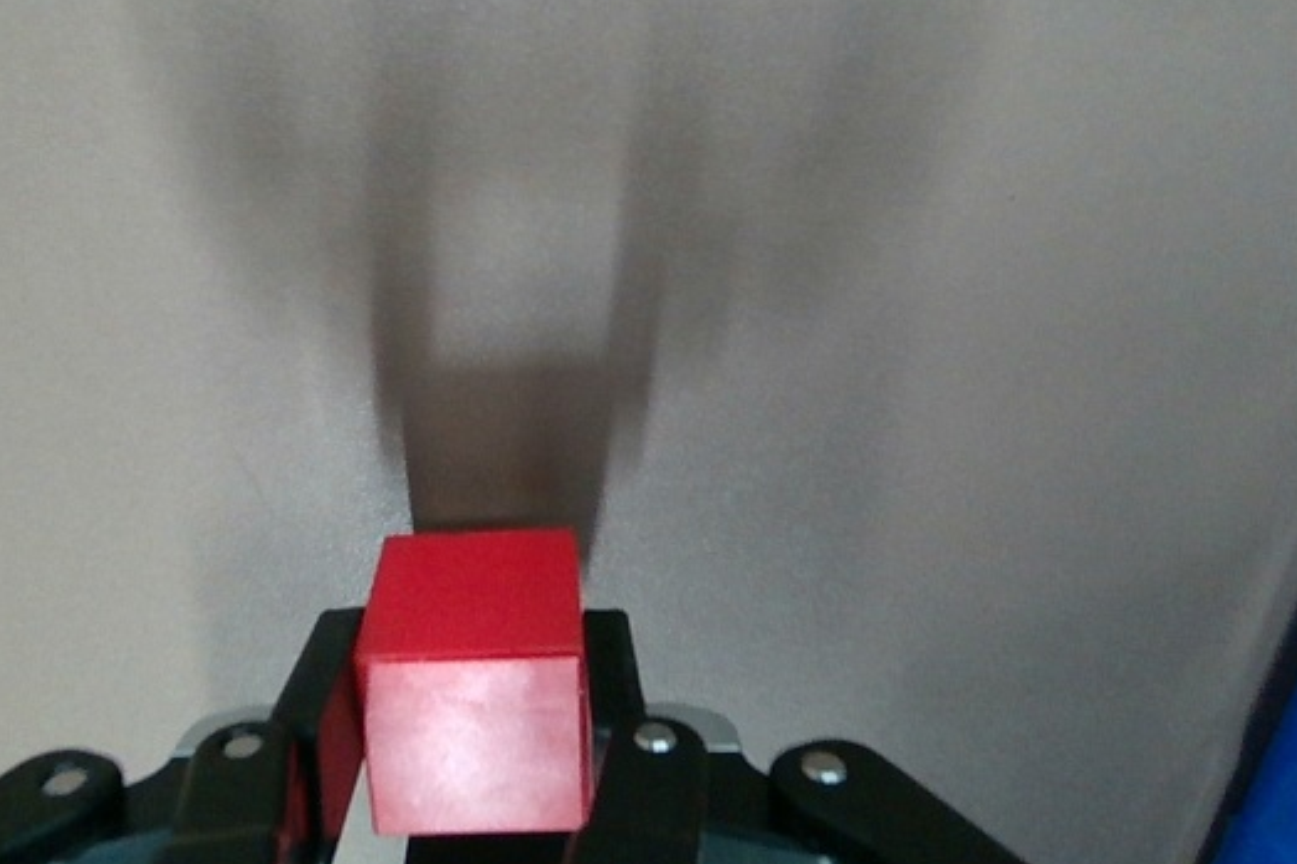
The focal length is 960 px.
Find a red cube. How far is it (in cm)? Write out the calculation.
Pixel: (471, 635)
Edge pixels: (464, 532), (479, 832)
Span in pixels = sqrt((479 - 464)**2 + (832 - 532)**2) = 300 px
Real span ~ 4.6 cm
Depth = focal length * real span / span in pixels = 960 * 4.6 / 300 = 14.7 cm
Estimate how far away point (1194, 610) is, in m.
0.198
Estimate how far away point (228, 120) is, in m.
0.166
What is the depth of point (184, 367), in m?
0.181
